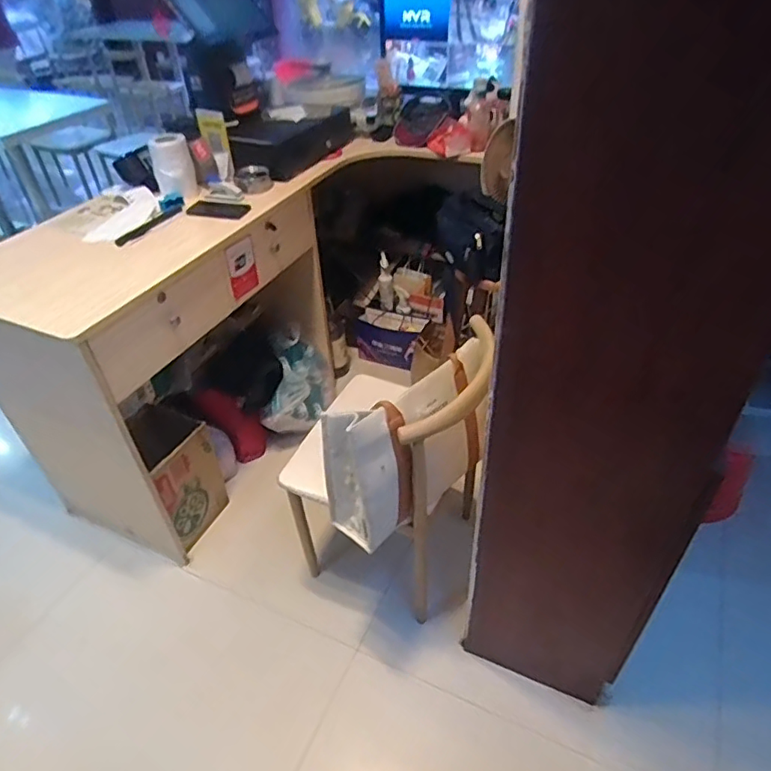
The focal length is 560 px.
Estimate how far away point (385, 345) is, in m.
1.927
